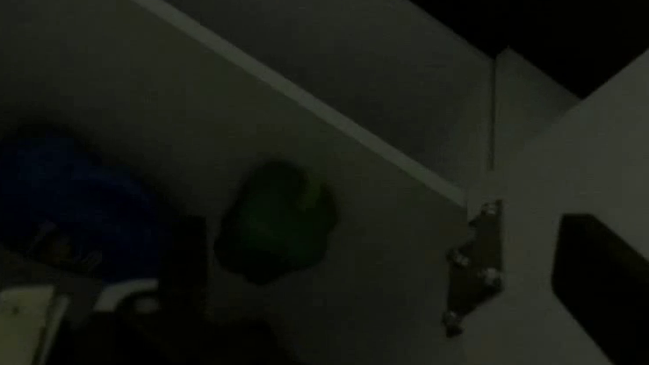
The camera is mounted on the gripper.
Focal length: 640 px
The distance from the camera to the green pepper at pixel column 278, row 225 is 28.4 centimeters.
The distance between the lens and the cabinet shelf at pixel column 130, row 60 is 26.3 centimeters.
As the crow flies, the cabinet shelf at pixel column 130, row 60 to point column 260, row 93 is 5.7 centimeters.
